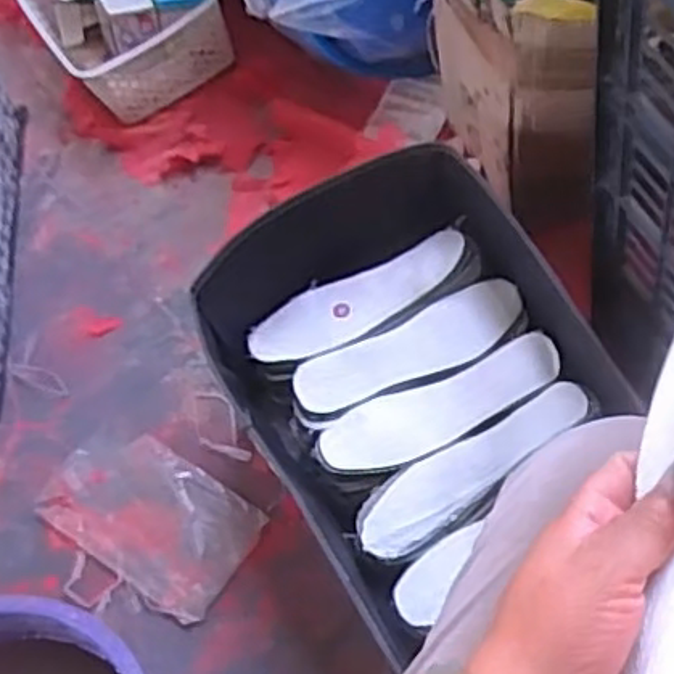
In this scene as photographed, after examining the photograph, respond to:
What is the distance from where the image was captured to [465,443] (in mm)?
775

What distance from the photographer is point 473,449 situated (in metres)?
0.76

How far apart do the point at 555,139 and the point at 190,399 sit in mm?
452

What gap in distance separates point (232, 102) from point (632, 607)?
97.9 cm

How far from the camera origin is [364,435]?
2.656 feet

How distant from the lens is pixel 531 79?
0.82 meters

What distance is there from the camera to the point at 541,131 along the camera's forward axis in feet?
2.82

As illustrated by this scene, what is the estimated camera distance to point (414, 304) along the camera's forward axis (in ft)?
2.85

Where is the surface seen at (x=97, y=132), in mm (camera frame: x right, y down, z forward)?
(-270, -229, 1209)

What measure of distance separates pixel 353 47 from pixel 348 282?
30.5 centimetres

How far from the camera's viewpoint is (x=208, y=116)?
3.869ft

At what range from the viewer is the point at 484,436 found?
773 millimetres

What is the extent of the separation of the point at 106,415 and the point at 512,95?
1.692 feet

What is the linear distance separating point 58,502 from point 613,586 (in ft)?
2.51

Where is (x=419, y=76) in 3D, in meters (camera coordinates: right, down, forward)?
(0.105, -0.296, 1.136)

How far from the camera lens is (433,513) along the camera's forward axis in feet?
2.45

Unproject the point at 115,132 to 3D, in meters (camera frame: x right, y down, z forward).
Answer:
(-0.248, -0.227, 1.197)
